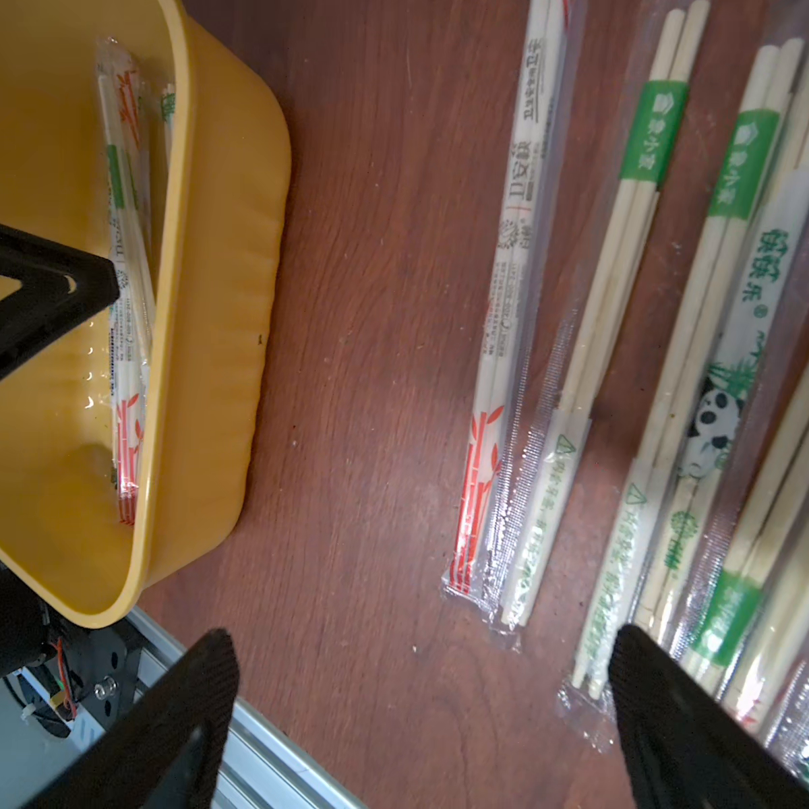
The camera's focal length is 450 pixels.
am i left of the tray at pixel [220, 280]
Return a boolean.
False
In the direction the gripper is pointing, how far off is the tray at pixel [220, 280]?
Approximately 11.3 centimetres.
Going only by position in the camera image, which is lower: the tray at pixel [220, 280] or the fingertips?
The fingertips.
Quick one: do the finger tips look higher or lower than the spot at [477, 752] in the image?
Higher.
